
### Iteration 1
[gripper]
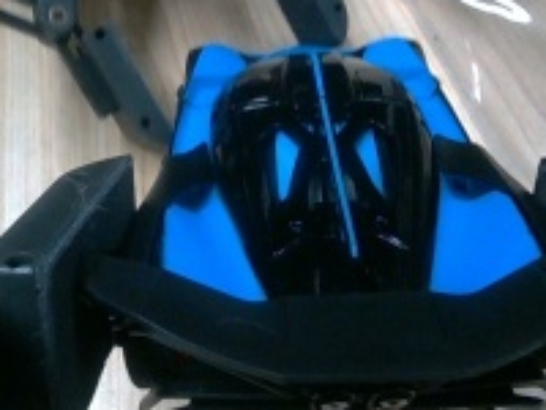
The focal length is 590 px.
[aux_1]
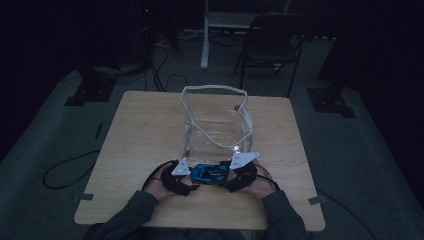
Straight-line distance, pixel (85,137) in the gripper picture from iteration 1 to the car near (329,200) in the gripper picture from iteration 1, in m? approx 0.127 m
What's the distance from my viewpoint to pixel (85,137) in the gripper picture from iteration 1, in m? I'd say 0.190 m.

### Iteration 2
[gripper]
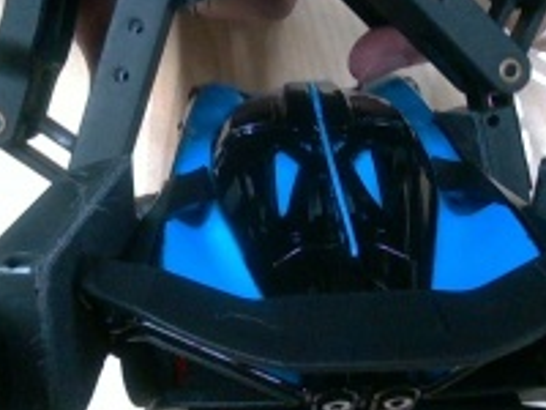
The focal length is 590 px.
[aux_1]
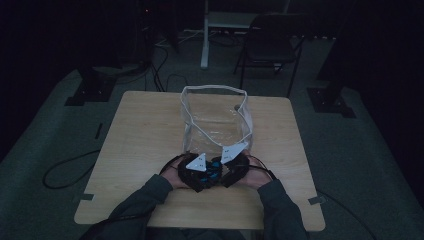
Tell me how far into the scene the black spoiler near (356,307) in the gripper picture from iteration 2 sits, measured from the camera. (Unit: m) Somewhere near 0.068 m.
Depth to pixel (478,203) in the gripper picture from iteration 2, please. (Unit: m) Roughly 0.090 m from the viewpoint.
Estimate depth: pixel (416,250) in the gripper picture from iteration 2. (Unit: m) It's about 0.084 m away.
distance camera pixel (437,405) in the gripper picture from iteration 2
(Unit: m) About 0.077 m from the camera.
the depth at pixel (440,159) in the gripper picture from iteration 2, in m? That's 0.097 m.
